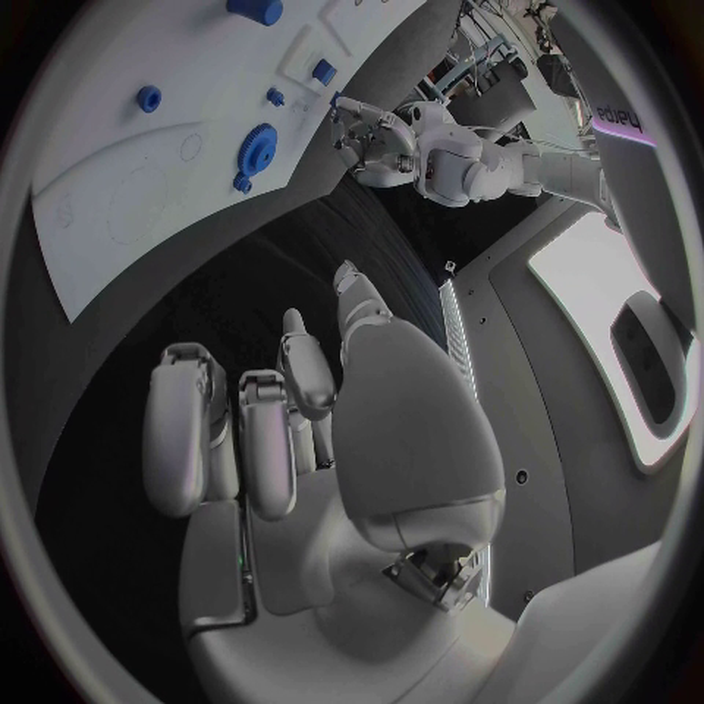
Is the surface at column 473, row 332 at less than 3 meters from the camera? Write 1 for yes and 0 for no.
1
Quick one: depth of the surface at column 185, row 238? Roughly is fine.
0.2 meters
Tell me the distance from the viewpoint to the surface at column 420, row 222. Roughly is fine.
2.6 meters
